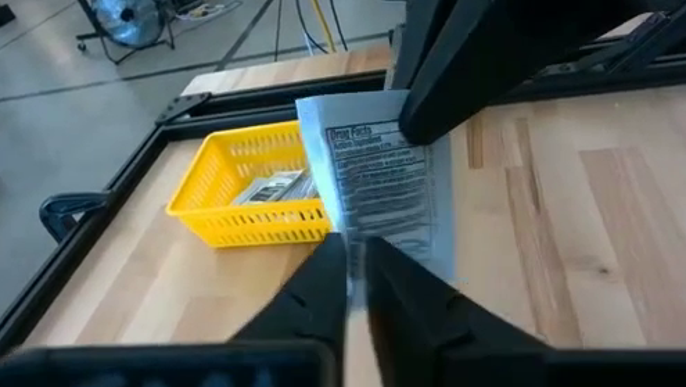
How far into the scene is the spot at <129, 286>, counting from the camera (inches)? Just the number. 15.0
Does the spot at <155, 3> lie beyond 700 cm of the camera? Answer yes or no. no
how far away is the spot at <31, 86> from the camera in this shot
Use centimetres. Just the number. 345.9
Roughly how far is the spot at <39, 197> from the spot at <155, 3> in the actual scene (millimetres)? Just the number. 1894
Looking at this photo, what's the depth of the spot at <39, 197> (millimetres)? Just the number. 2209
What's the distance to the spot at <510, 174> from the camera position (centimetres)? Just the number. 38.0
